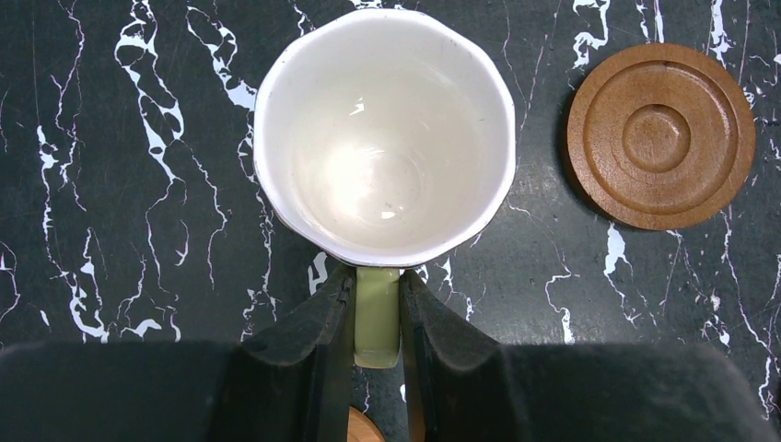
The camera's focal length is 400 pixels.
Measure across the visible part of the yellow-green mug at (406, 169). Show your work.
Actual span ~ 7.7 cm
Edges: (294, 230), (513, 112)
Span in pixels = sqrt((513 - 294)**2 + (230 - 112)**2) = 249 px
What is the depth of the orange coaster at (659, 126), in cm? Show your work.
Actual span ~ 10.8 cm
Edges: (567, 137), (754, 137)
Span in pixels = 754 - 567 = 187 px
Distance = focal length * actual span / span in pixels = 400 * 10.8 / 187 = 23.1 cm
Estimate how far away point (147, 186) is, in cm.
24.0
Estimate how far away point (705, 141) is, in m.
0.23
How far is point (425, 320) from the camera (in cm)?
9.0
